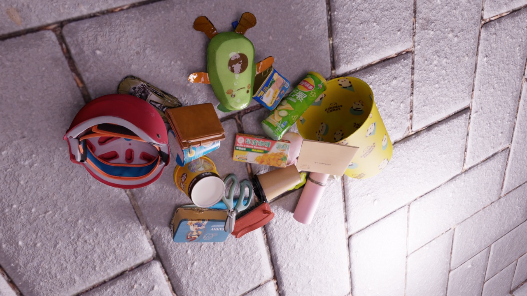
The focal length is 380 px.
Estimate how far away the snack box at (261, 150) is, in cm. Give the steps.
Opposite edges: (233, 145), (288, 154)
Real size across the line of sight ≈ 15.8 cm
Apparent size = sqrt((288 - 233)^2 + (154 - 145)^2) = 56 px
Distance from the camera = focal length * real size / apparent size = 380 * 15.8 / 56 = 107.2 cm
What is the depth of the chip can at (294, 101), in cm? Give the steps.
Opposite edges: (321, 75), (267, 134)
Real size across the line of sight ≈ 22.7 cm
Apparent size = sqrt((321 - 267)^2 + (134 - 75)^2) = 80 px
Distance from the camera = focal length * real size / apparent size = 380 * 22.7 / 80 = 107.8 cm
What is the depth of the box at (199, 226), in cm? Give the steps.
Opposite edges: (169, 224), (224, 224)
Real size across the line of sight ≈ 15.8 cm
Apparent size = 224 - 169 = 55 px
Distance from the camera = focal length * real size / apparent size = 380 * 15.8 / 55 = 109.2 cm
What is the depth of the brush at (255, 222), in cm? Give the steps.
Opposite edges: (231, 234), (270, 209)
Real size across the line of sight ≈ 14.4 cm
Apparent size = sqrt((270 - 231)^2 + (234 - 209)^2) = 46 px
Distance from the camera = focal length * real size / apparent size = 380 * 14.4 / 46 = 119.0 cm
